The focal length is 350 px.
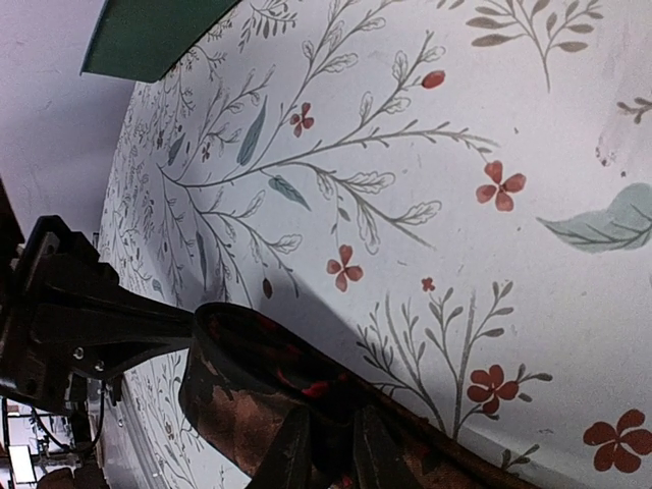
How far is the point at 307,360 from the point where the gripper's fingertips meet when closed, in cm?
2.2

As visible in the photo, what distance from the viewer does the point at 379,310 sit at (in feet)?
0.33

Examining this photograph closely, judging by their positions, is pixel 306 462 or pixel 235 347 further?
pixel 235 347

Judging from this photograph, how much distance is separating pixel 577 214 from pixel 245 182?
0.442ft

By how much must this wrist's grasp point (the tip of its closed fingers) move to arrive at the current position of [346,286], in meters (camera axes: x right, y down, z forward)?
(0.005, -0.038, 0.016)

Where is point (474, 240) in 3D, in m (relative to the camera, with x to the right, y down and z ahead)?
(0.036, 0.000, 0.081)

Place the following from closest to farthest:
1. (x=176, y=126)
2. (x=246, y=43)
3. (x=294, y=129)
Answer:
(x=294, y=129) < (x=246, y=43) < (x=176, y=126)

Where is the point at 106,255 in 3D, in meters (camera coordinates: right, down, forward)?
(-0.307, 0.018, 0.416)

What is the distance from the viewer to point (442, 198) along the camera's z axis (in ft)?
0.29

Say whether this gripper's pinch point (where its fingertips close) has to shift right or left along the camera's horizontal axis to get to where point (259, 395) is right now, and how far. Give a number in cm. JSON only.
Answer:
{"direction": "left", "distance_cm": 2.1}

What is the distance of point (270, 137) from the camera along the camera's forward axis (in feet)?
0.48

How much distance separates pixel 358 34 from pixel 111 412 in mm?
524

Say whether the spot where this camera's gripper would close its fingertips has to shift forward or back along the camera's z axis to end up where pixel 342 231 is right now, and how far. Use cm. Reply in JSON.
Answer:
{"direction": "forward", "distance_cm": 1.9}

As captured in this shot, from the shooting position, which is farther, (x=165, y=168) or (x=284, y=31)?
(x=165, y=168)

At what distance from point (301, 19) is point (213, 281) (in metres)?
0.14

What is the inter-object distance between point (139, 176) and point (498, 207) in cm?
33.1

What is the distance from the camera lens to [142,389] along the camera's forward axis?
0.895ft

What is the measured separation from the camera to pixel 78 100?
1.325 ft

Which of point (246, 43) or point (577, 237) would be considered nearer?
point (577, 237)

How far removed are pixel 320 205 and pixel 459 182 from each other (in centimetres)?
5.2

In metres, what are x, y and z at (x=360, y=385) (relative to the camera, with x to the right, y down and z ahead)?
(0.010, 0.043, 0.099)

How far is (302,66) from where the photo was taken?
0.14 m

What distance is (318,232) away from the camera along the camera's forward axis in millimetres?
120

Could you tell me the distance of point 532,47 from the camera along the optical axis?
70 mm

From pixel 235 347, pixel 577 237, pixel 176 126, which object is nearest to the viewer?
pixel 577 237

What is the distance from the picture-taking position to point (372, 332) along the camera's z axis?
0.10m

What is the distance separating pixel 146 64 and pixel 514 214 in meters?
0.32
